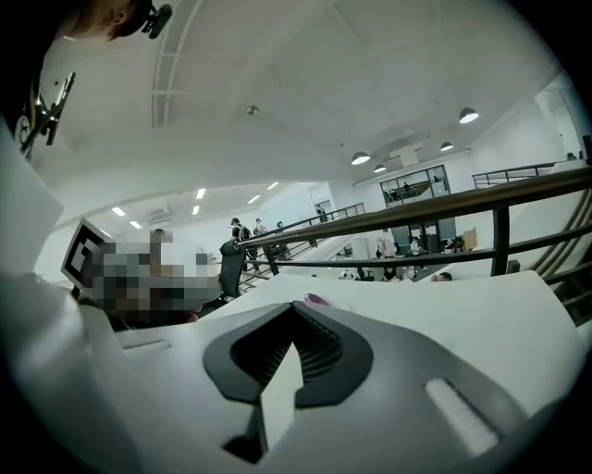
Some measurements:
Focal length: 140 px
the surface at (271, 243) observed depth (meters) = 1.10
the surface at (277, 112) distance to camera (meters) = 2.65
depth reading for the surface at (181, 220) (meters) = 5.54
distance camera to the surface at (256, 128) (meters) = 2.77
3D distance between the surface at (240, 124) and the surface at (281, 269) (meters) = 3.43
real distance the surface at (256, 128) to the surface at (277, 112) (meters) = 0.61
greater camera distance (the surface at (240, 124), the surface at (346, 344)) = surface at (240, 124)
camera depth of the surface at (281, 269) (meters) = 3.14
